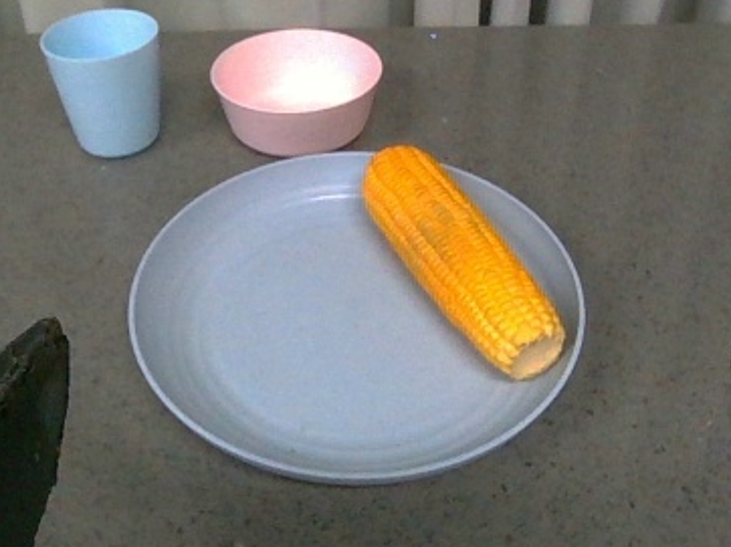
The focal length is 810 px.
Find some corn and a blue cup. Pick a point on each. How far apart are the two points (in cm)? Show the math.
Corn: at (445, 239), depth ≈ 40.5 cm
Blue cup: at (103, 107), depth ≈ 52.8 cm
Offset in the image plane ≈ 21.9 cm
Depth offset = 52.8 − 40.5 = 12.3 cm
Total distance = √(offset in the image plane² + depth offset²) = √(21.9² + 12.3²) = 25.1 cm
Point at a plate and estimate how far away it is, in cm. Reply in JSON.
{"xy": [283, 334], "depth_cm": 40.9}
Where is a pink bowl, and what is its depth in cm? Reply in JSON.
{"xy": [297, 87], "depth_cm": 61.2}
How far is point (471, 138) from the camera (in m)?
0.57
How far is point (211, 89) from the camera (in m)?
0.64
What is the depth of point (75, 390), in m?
0.39
